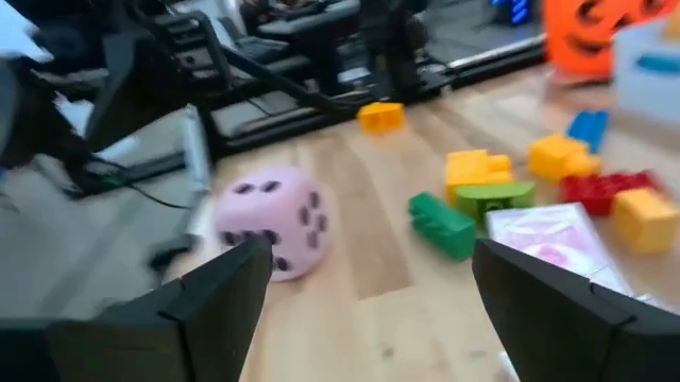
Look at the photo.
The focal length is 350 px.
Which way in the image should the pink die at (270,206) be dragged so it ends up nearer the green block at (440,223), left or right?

right

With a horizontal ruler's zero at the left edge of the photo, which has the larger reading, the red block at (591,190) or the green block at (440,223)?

the red block

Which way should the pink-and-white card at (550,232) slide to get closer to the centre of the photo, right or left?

left

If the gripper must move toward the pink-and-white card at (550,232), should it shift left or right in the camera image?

right

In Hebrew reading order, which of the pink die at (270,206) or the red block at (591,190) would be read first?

the red block

